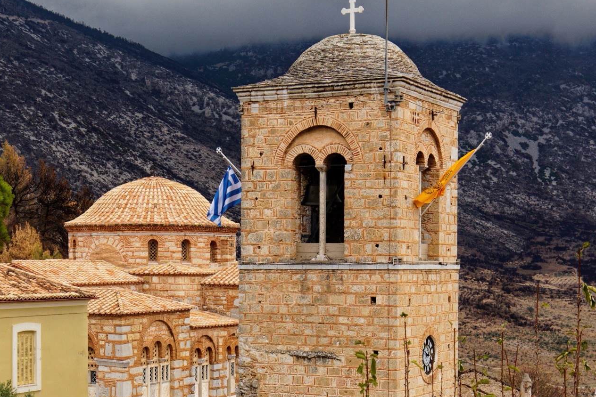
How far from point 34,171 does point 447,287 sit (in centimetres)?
4314

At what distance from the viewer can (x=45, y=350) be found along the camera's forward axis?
22.4 m

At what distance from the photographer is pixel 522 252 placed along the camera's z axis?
69528 millimetres

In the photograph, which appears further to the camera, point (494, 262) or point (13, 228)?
point (494, 262)

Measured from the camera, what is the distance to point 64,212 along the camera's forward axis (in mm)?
46429

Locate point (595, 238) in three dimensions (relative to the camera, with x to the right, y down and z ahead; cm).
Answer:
(2398, 321, 7373)

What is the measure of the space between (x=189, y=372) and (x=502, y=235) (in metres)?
50.1

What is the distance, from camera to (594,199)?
8142 cm

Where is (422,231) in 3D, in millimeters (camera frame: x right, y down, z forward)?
(2342, 635, 17018)

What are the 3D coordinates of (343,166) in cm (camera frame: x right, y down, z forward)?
(82, -59, 1654)

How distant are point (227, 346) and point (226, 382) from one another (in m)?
1.24

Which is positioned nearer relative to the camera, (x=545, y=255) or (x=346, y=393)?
(x=346, y=393)

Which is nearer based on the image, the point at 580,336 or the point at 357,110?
the point at 580,336

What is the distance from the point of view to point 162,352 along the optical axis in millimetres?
26133

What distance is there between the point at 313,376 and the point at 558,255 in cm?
5748

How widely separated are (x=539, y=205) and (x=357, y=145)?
67475 millimetres

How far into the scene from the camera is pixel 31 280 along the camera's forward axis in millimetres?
22573

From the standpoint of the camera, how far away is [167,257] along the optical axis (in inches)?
1196

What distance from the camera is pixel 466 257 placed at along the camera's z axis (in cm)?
6870

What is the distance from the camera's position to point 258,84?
16.5 meters

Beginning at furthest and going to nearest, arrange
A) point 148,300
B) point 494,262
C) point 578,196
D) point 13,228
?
point 578,196
point 494,262
point 13,228
point 148,300

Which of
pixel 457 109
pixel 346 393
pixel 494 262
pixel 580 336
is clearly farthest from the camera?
pixel 494 262

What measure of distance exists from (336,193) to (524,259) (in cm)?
5358
